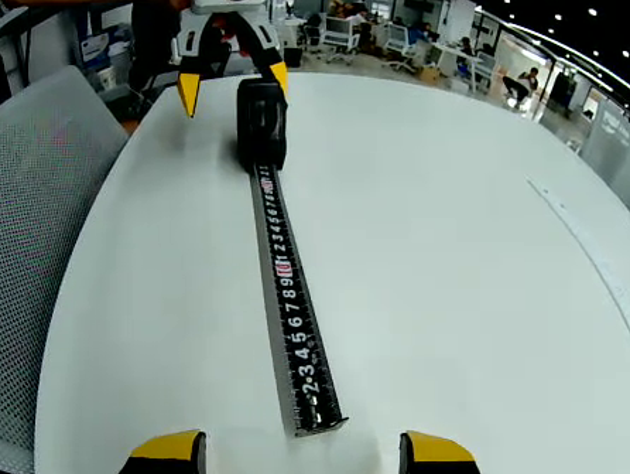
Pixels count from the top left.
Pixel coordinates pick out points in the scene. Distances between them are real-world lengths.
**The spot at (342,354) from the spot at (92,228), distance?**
about 24.4 centimetres

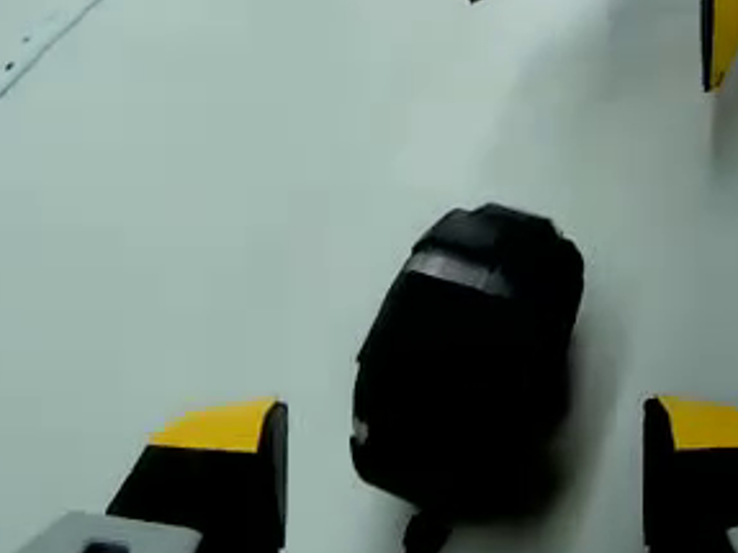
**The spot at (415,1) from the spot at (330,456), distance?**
about 27.5 centimetres

